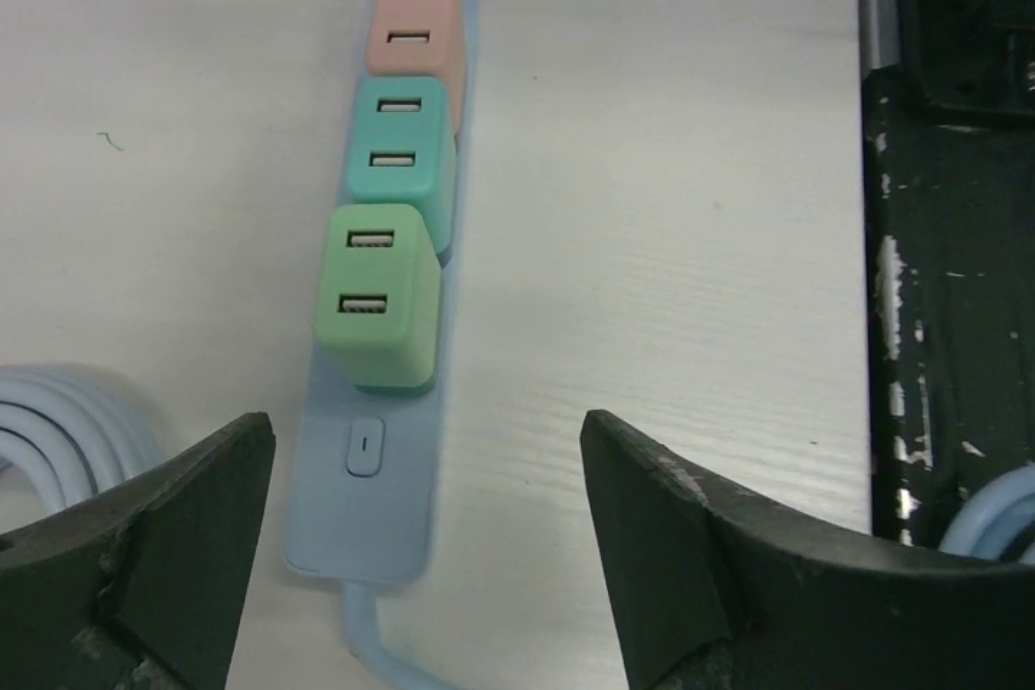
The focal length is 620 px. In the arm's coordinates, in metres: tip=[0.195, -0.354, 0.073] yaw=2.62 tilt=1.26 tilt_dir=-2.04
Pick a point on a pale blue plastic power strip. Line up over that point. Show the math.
Pale blue plastic power strip: at (370, 503)
Going straight down, the gripper lands at: (446, 455)
Gap right in the picture ≈ -0.022 m
Gap up in the picture ≈ -0.014 m
Picture right, in the arm's axes = (cos(yaw), sin(yaw)) = (cos(2.62), sin(2.62)) = (-0.867, 0.498)
Picture up, in the arm's axes = (-sin(yaw), cos(yaw)) = (-0.498, -0.867)
Move = gap right × picture right + gap up × picture up = -0.022 × (-0.867, 0.498) + (-0.014) × (-0.498, -0.867) = (0.026, 0.001) m
New position = tip + move = (0.195, -0.354) + (0.026, 0.001) = (0.221, -0.353) m
Length of the move = √(0.026² + 0.001²) = 0.026 m
Lined up already (within 0.02 m)? 0.026 ≥ 0.02, so no
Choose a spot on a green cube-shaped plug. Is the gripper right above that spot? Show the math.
Green cube-shaped plug: at (381, 302)
Going straight down, the gripper lands at: (446, 455)
Gap right in the picture ≈ -0.010 m
Gap up in the picture ≈ 0.029 m
Picture right, in the arm's axes = (cos(yaw), sin(yaw)) = (cos(2.62), sin(2.62)) = (-0.867, 0.498)
Picture up, in the arm's axes = (-sin(yaw), cos(yaw)) = (-0.498, -0.867)
Move = gap right × picture right + gap up × picture up = -0.010 × (-0.867, 0.498) + 0.029 × (-0.498, -0.867) = (-0.006, -0.030) m
New position = tip + move = (0.195, -0.354) + (-0.006, -0.030) = (0.189, -0.384) m
Length of the move = √((-0.006)² + (-0.030)²) = 0.031 m
Lined up (within 0.02 m)? 0.031 ≥ 0.02, so no
